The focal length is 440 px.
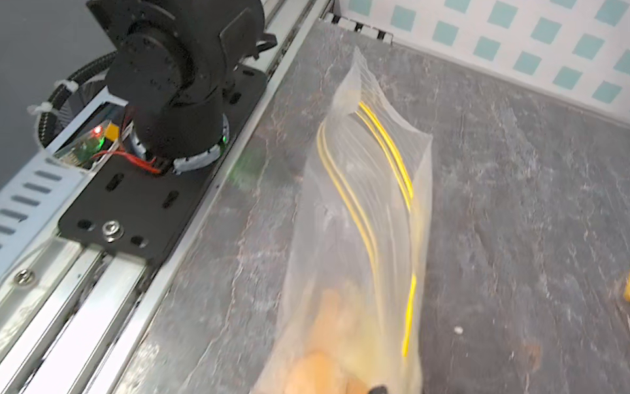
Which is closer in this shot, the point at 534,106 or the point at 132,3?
the point at 132,3

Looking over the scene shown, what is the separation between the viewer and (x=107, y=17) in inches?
10.60

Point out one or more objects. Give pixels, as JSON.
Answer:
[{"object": "resealable bag", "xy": [357, 234]}]

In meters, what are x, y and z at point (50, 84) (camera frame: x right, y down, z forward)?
(-0.207, -0.087, 0.400)

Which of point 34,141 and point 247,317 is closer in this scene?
point 247,317

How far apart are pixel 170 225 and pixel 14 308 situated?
3.59 inches

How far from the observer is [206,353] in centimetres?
29.3

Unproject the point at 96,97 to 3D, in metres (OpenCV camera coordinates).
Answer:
(-0.175, -0.078, 0.402)

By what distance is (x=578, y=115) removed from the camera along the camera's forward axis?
0.47 meters

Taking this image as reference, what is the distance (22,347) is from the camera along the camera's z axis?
29.0 cm

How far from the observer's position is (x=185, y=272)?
0.32m

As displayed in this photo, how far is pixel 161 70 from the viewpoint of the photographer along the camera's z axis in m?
0.27

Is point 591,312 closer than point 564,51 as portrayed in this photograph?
Yes

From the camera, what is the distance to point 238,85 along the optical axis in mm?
417

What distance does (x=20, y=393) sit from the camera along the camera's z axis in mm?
283

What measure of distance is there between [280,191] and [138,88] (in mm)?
126

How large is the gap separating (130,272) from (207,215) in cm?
6.0

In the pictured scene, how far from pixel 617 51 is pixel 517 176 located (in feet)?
0.84
